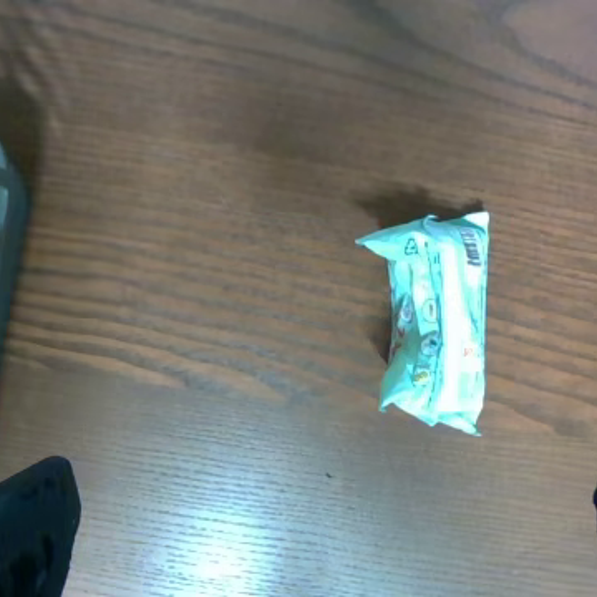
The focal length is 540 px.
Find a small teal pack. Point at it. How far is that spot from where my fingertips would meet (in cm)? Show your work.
Where the fingertips would meet: pixel (327, 490), depth ≈ 9.5 cm
Small teal pack: pixel (433, 249), depth ≈ 28.1 cm
Forward = object depth - fingertip depth = 28.1 - 9.5 = 18.6 cm
Right of the fingertips ≈ 5.4 cm
Down from the fingertips ≈ -6.0 cm
Total distance = √(forward² + right² + down²) = √(18.6² + 5.4² + (-6.0)²) = 20.3 cm
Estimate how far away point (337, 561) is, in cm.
31.0
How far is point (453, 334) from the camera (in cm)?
28.0
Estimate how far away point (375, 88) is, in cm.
32.8
